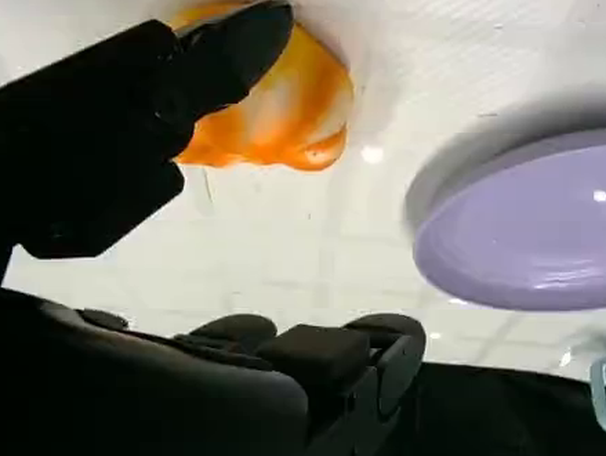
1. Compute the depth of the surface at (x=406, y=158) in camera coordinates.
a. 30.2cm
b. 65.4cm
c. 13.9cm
a
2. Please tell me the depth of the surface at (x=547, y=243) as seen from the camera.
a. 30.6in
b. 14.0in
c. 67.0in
b
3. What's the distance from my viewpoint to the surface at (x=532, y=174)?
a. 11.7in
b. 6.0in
a
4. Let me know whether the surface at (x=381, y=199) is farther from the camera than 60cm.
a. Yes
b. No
b
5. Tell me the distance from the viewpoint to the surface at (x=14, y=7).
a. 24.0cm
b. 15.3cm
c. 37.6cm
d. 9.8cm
a
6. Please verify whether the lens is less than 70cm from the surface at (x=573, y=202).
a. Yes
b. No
a
